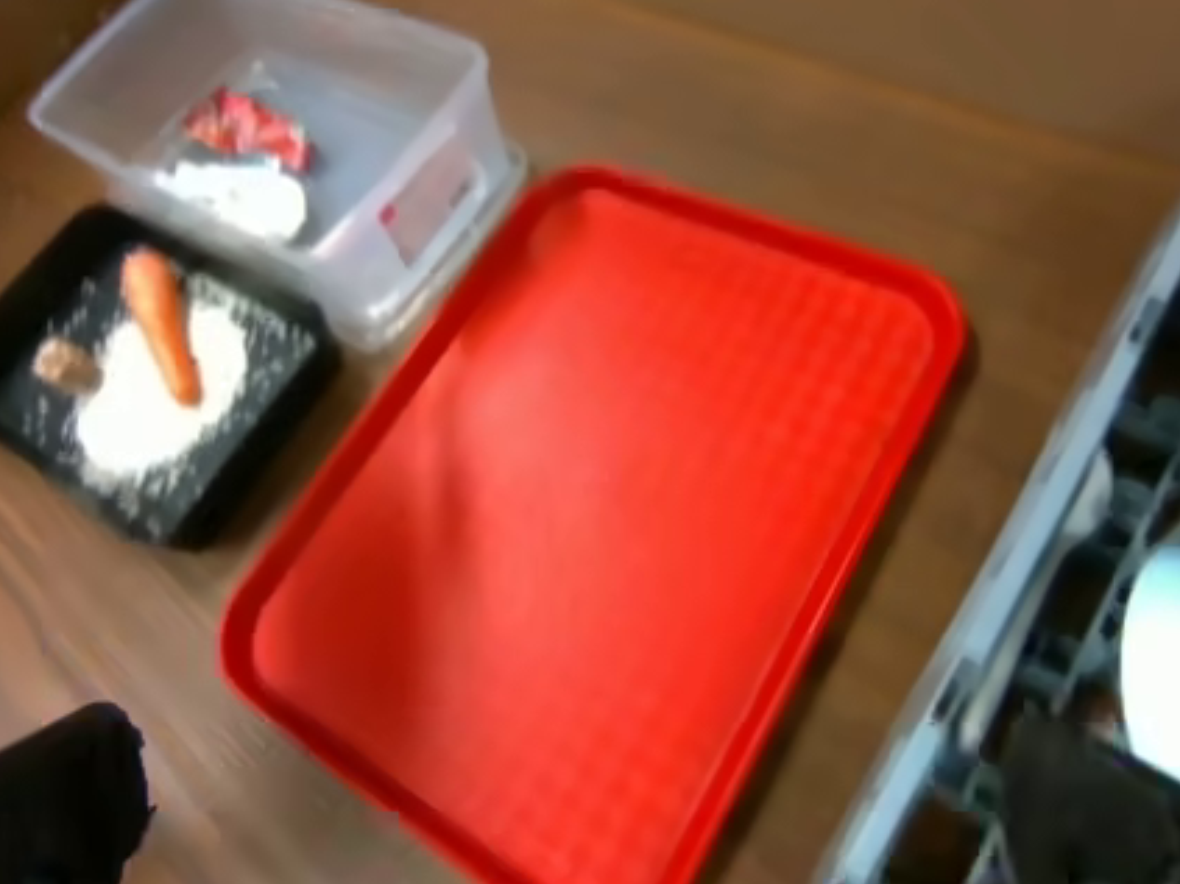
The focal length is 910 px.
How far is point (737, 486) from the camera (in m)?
0.505
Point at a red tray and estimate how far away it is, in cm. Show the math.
Location: (531, 606)
Opposite edges: (416, 827), (739, 212)
Span in pixels = sqrt((739 - 416)^2 + (827 - 212)^2) = 695 px
True span ≈ 40.4 cm
Depth = focal length * true span / span in pixels = 910 * 40.4 / 695 = 52.9 cm
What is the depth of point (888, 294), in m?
0.538
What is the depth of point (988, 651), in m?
0.349
